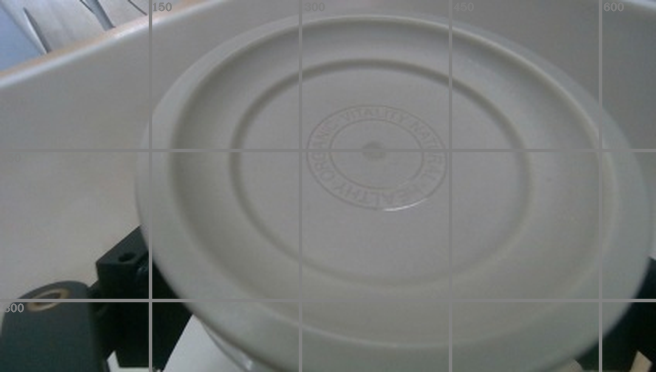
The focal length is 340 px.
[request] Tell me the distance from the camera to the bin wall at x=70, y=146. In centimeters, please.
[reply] 11.0 cm
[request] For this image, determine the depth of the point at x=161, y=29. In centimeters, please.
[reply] 10.7 cm
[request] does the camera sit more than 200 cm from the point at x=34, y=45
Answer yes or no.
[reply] No
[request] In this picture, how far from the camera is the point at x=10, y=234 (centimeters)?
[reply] 11.3 cm
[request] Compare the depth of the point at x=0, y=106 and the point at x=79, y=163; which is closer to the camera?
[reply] The point at x=0, y=106
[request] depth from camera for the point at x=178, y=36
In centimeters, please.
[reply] 11.1 cm
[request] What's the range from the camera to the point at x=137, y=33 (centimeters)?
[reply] 10.4 cm
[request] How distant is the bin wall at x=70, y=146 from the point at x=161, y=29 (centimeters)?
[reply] 4.9 cm
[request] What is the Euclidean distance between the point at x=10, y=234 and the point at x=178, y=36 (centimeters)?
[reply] 8.8 cm
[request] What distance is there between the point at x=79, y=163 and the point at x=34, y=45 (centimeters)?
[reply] 179.4 cm
